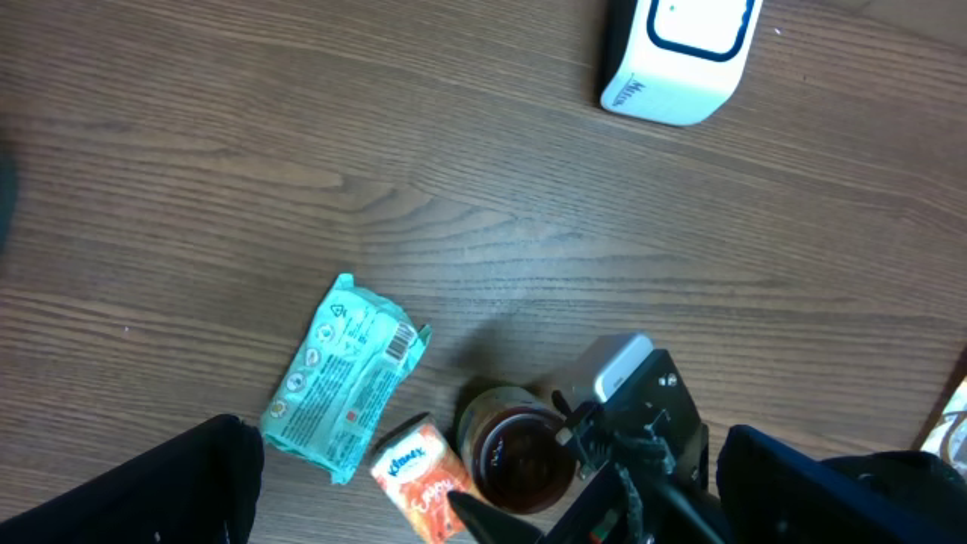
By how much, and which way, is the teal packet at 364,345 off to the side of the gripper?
Approximately 8.2 centimetres to the left.
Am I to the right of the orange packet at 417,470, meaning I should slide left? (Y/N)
Y.
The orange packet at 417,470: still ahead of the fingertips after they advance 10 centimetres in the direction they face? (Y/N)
Y.
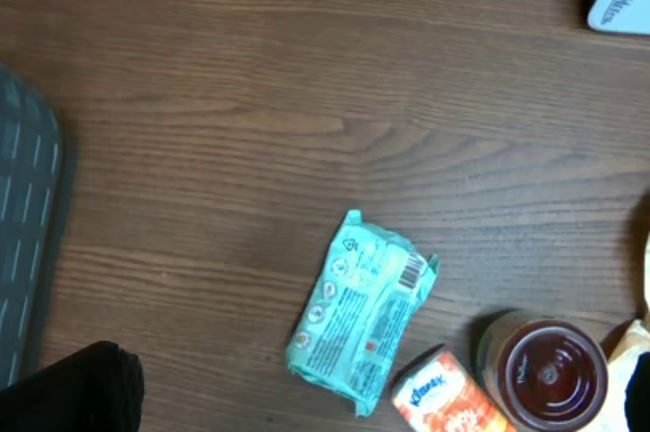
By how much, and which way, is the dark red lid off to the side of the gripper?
Approximately 10.0 centimetres to the right.
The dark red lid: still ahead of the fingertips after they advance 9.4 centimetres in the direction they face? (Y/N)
Y.
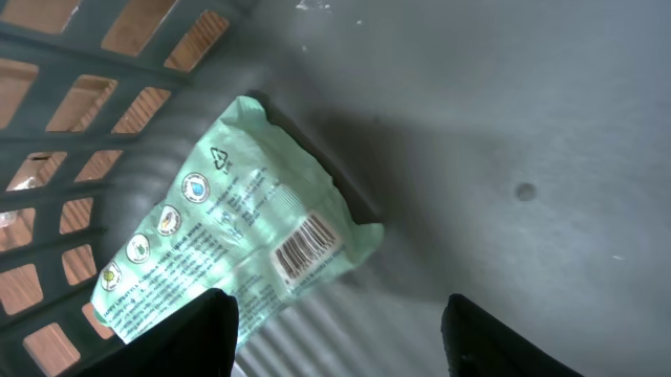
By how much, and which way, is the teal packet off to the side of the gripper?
Approximately 3.4 centimetres to the left.
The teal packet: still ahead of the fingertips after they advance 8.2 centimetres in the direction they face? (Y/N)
N.
